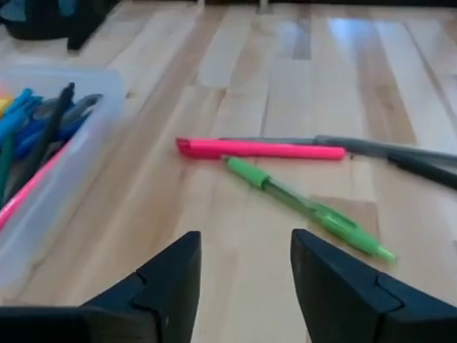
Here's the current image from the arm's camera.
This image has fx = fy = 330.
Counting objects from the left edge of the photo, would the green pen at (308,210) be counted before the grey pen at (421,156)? yes
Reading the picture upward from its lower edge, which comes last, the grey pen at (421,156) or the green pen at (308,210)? the grey pen
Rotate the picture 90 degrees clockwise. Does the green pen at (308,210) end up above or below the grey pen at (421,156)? above
